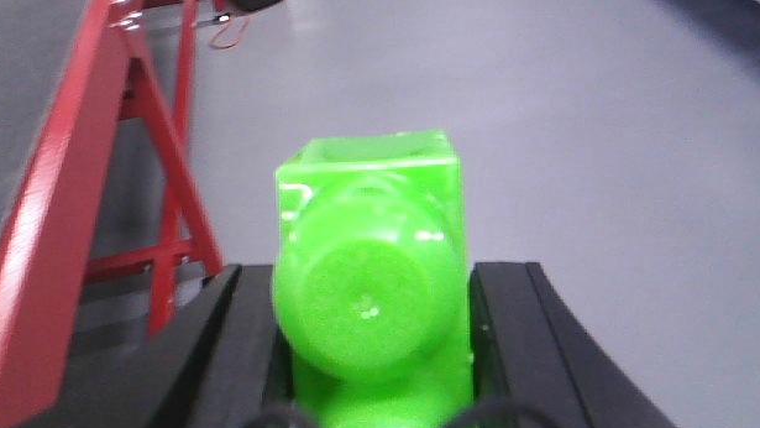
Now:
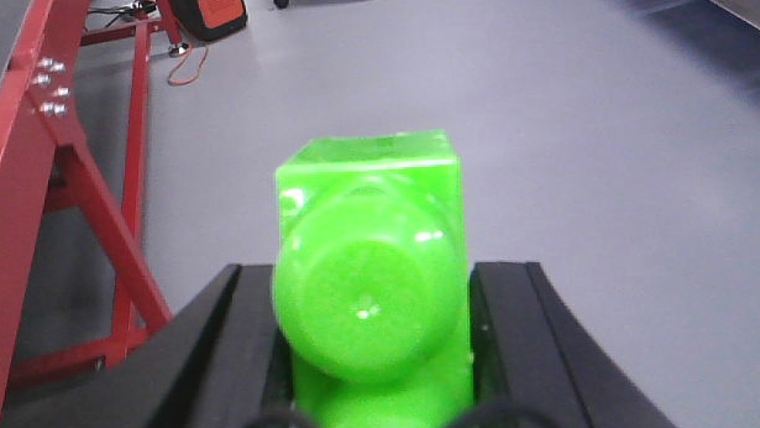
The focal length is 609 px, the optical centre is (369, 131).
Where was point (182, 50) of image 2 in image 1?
[225, 18]
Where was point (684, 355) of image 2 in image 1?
[671, 292]
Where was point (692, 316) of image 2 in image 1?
[682, 260]
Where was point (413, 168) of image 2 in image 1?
moved
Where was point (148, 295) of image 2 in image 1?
[195, 205]
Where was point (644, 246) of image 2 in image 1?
[643, 200]
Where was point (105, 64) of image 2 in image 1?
[155, 29]
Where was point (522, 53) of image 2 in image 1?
[542, 29]
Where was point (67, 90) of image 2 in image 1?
[139, 15]
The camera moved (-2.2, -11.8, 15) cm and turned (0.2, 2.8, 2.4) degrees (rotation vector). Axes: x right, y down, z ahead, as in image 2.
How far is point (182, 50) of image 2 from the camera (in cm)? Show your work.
In image 1: (225, 18)
Lens distortion: small
Corrected for the turn = (225, 18) rotated by (-0.2, -2.8, -2.4) degrees = (189, 26)
Disparity in y = 26 − 50 = -24 px
Pixels from centre = 26 − 131 = -105 px
Depth = (focal length × move down − pixels from centre × move ahead) ÷ disparity = (609 × (-11.8) − (-105) × 15) ÷ (-24) = (-7186.2 − (-1575)) ÷ (-24) = -5611.2 ÷ (-24) = 233.8 cm
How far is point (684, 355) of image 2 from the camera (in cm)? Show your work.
In image 1: (671, 292)
Lens distortion: small
Corrected for the turn = (671, 292) rotated by (-0.2, -2.8, -2.4) degrees = (641, 279)
Disparity in y = 279 − 355 = -76 px
Pixels from centre = 279 − 131 = 148 px
Depth = (focal length × move down − pixels from centre × move ahead) ÷ disparity = (609 × (-11.8) − 148 × 15) ÷ (-76) = (-7186.2 − 2220) ÷ (-76) = -9406.2 ÷ (-76) = 123.8 cm
